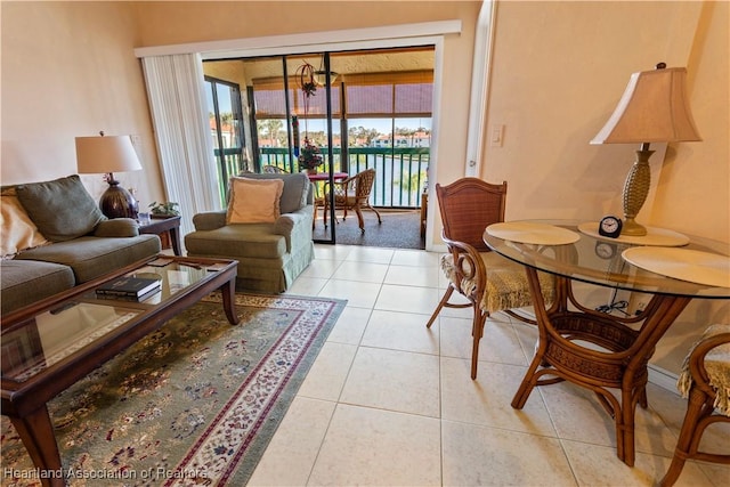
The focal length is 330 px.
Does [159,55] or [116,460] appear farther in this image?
[159,55]

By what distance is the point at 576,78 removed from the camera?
187 cm

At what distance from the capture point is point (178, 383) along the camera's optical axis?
1651 millimetres

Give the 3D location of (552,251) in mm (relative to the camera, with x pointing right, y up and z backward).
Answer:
(779, -33, -1379)

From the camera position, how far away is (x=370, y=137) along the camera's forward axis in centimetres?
586

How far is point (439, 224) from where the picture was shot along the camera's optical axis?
3594mm

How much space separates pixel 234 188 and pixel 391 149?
3476 mm

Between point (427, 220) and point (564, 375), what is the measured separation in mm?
2428

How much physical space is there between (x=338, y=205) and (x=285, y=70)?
5.56ft

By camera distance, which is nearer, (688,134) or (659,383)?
(688,134)

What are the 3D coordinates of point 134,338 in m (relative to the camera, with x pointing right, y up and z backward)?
(-1.01, -0.41, -1.45)

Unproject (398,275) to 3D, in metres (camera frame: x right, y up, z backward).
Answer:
(0.30, -0.29, -2.99)

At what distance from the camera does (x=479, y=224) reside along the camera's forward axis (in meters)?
2.05

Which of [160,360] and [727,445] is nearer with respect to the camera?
[727,445]

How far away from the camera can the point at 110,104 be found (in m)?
3.30

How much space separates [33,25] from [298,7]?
7.00 feet

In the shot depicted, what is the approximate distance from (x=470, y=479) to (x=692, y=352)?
0.84 m

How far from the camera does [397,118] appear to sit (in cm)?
569

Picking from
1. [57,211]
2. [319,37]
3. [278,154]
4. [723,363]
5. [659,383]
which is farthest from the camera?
[278,154]

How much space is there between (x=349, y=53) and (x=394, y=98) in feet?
6.69

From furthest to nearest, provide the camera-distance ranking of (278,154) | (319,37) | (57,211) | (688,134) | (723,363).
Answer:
(278,154), (319,37), (57,211), (688,134), (723,363)

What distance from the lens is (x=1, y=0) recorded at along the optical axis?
7.97 feet

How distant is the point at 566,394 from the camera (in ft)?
5.25
